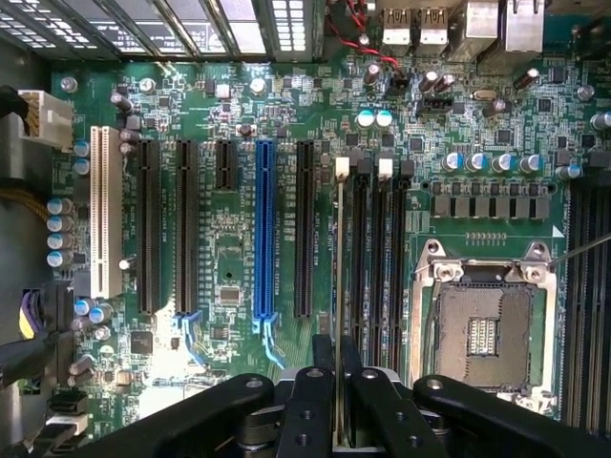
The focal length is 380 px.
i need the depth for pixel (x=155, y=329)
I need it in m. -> From where the picture was taken, pixel (x=155, y=329) is about 0.201 meters away.
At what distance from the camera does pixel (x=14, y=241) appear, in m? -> In this image, the depth of pixel (x=14, y=241) is roughly 0.182 meters.
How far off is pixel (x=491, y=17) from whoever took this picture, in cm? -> The range from the camera to pixel (x=491, y=17) is 16.6 centimeters.
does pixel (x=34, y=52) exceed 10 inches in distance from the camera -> No
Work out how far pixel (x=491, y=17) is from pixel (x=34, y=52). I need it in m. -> The Euclidean distance from pixel (x=491, y=17) to pixel (x=34, y=52) measures 0.220 meters.
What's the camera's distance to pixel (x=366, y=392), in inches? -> Along the camera's viewing axis, pixel (x=366, y=392) is 3.9 inches out.
